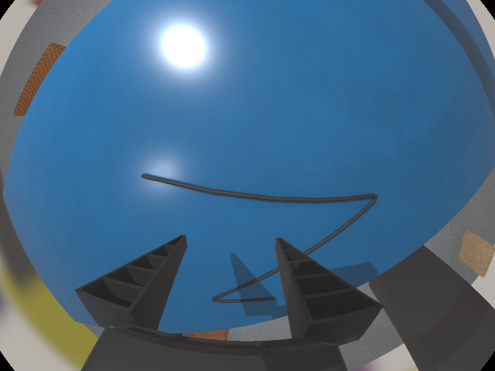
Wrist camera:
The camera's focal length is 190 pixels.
Q: How should the jaws travel relative to themselves to get to the spot at (370, 54)?
1: right: 15.3 cm, then up: 18.4 cm, then forward: 5.1 cm
2: left: 15.3 cm, then up: 18.4 cm, then forward: 5.1 cm
3: left: 15.3 cm, then down: 18.4 cm, then forward: 5.1 cm
4: right: 15.3 cm, then down: 18.4 cm, then forward: 5.1 cm
A: 1
Q: left or right to line up w/ the spot at (406, 95)?
1: left
2: right
A: 2
Q: Tell me the sideways offset of the spot at (246, 127) relative to the end effector.
A: Right: 1.3 cm.
Q: What is the vertical displacement of the spot at (246, 127) from the gripper axis in the gripper's frame?
1: up: 8.6 cm
2: down: 8.6 cm
A: 1
Q: fingertips to the spot at (246, 127), forward component along the approach axis only?
1: 5.8 cm
2: 3.8 cm
A: 1
